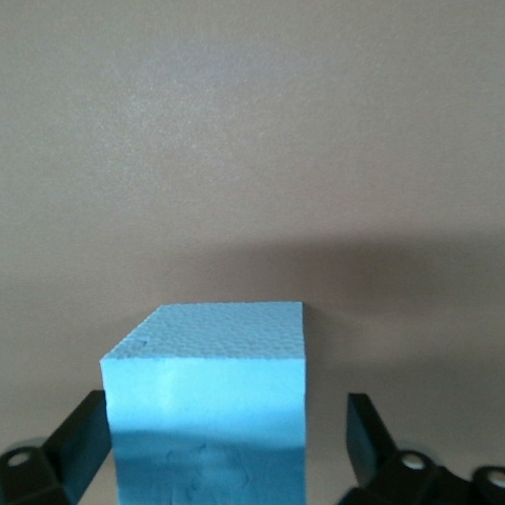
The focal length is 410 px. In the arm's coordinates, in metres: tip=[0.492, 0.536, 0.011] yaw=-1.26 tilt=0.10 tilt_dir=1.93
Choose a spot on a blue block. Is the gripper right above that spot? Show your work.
Blue block: pixel (205, 410)
Going straight down, the gripper lands at: (233, 402)
Offset right in the picture ≈ -0.001 m
Offset up in the picture ≈ 0.021 m
Picture right, in the arm's axes = (cos(yaw), sin(yaw)) = (cos(-1.26), sin(-1.26)) = (0.306, -0.952)
Picture up, in the arm's axes = (-sin(yaw), cos(yaw)) = (0.952, 0.306)
Move = offset right · picture right + offset up · picture up = -0.001 · (0.306, -0.952) + 0.021 · (0.952, 0.306) = (0.020, 0.007) m
New position = tip + move = (0.492, 0.536) + (0.020, 0.007) = (0.512, 0.543) m
Length of the move = √(0.020² + 0.007²) = 0.021 m
Lined up (within 0.02 m)? 0.021 ≥ 0.02, so no
